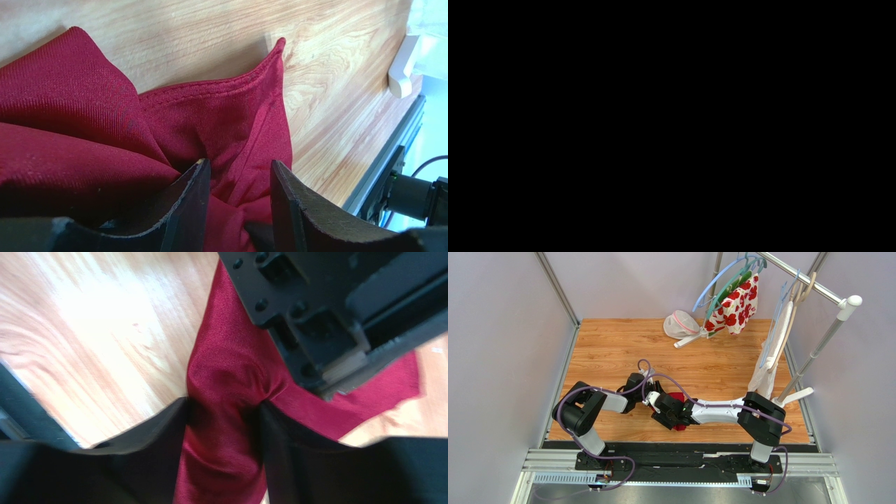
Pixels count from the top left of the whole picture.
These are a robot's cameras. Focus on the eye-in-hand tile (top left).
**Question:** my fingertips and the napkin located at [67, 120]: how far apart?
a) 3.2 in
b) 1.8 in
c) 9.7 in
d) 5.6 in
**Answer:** a

